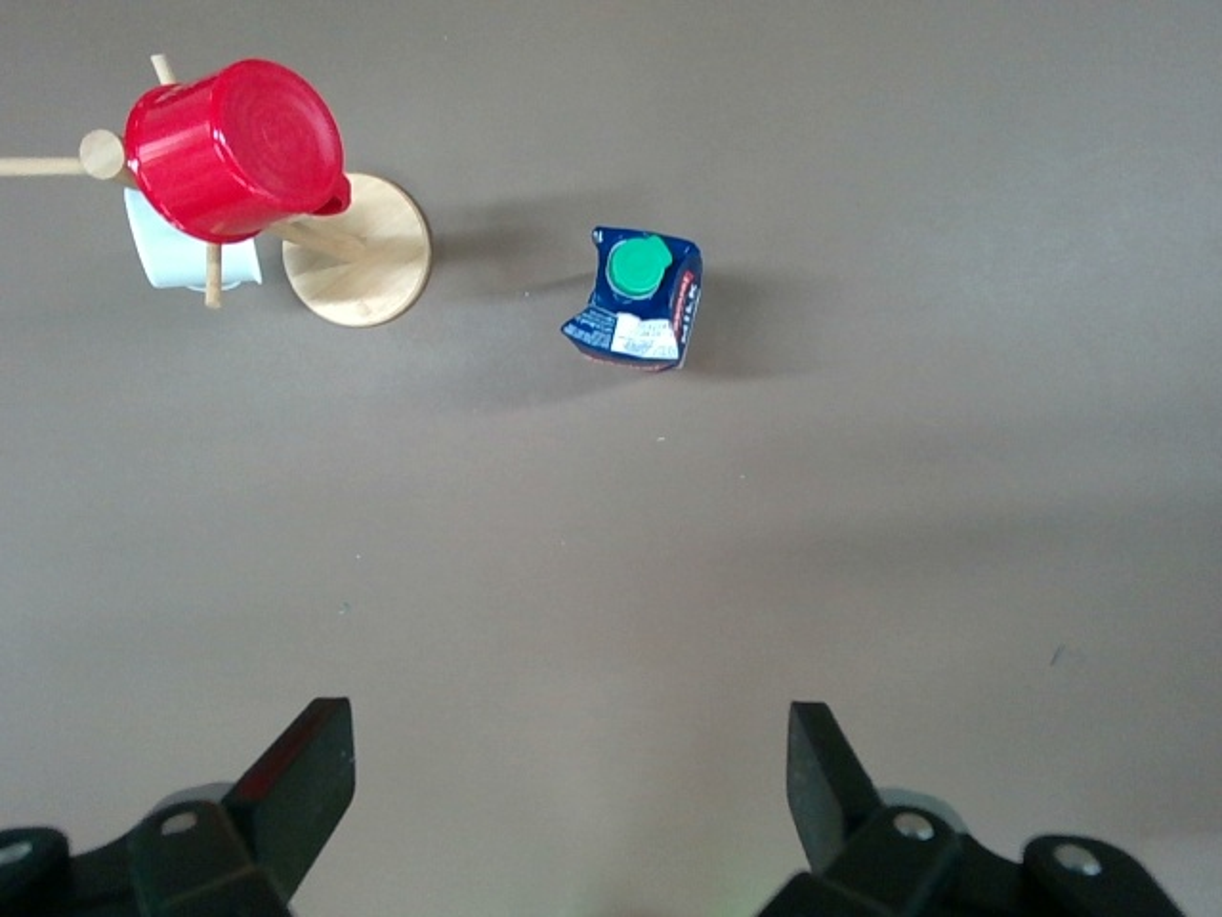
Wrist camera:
Prompt: A snug case is made for the cup and another for the round green cap located at (638, 262). Which case should the gripper reach for to store the round green cap located at (638, 262), the bigger box or the smaller box?
Response: the smaller box

Prompt: If image x increased to the left instead, would the x of the round green cap located at (638, 262) minus the x of the cup be negative or positive?
Response: negative

Prompt: Would the cup fit inside a box that only just holds the round green cap located at (638, 262)?
Response: no

Prompt: If the cup were nudged slightly leftward in the image, would it get farther sideways from the round green cap located at (638, 262)?
Response: yes

